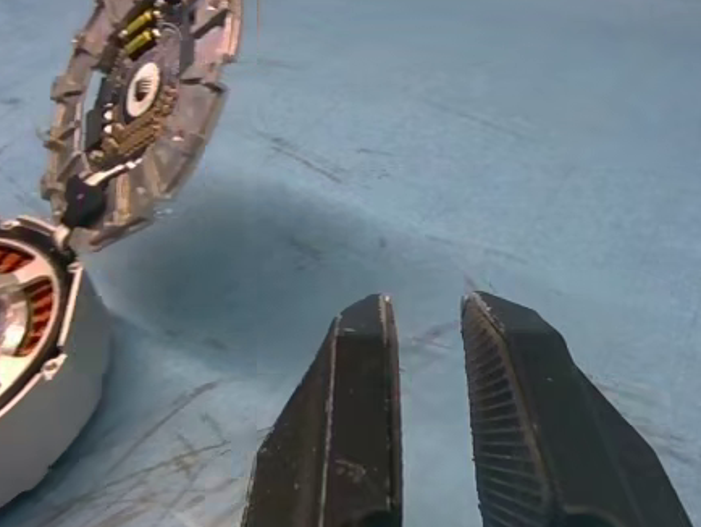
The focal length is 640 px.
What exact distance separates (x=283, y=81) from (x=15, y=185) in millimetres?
136

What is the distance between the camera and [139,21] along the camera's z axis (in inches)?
7.45

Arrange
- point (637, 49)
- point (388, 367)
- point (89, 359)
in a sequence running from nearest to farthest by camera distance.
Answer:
point (388, 367) < point (89, 359) < point (637, 49)

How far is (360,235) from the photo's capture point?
0.230m

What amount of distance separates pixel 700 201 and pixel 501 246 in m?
0.077

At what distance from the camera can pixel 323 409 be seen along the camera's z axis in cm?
7.2

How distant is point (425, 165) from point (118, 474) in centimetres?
15.9

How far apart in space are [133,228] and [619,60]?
25.8cm

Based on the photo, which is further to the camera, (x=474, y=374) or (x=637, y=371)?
(x=637, y=371)

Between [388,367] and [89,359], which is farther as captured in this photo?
[89,359]

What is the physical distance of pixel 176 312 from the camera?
21.1 centimetres

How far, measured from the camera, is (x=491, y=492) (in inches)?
3.13

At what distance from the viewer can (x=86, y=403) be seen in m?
0.162

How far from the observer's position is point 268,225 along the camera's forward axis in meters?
0.239

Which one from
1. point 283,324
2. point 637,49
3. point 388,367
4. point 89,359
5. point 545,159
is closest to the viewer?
point 388,367

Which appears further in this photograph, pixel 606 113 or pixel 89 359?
pixel 606 113

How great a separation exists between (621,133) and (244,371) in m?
0.184

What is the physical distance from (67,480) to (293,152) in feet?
0.515

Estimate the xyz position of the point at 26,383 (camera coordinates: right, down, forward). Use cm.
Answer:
(-7.6, 2.8, 15.0)

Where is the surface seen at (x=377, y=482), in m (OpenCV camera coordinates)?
(0.003, 0.021, 0.063)

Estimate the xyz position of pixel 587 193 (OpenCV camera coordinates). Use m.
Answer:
(0.088, -0.026, 0.237)

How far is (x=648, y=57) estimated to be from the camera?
0.315 metres

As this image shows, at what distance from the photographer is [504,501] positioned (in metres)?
0.074
